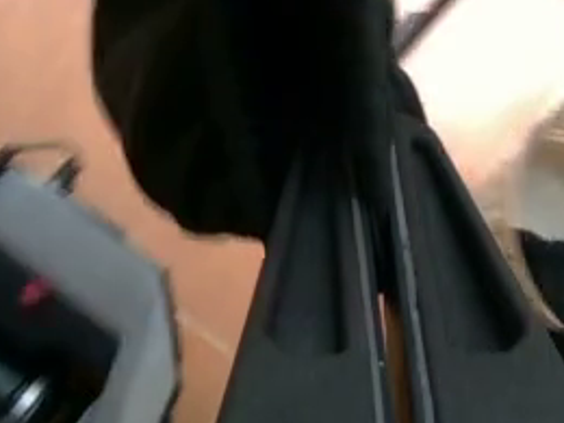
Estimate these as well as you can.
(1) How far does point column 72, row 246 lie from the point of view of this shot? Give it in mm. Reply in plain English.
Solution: The camera is 951 mm from point column 72, row 246.
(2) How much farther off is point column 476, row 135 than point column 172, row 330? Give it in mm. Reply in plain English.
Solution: Looks like 345 mm.
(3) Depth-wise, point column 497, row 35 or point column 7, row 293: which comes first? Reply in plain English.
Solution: Going with point column 7, row 293.
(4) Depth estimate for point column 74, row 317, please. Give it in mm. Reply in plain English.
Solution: Roughly 948 mm.
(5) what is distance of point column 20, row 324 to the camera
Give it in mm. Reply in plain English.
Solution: I'd say 944 mm.
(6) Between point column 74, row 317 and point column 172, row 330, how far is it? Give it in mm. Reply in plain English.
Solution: I get 128 mm.
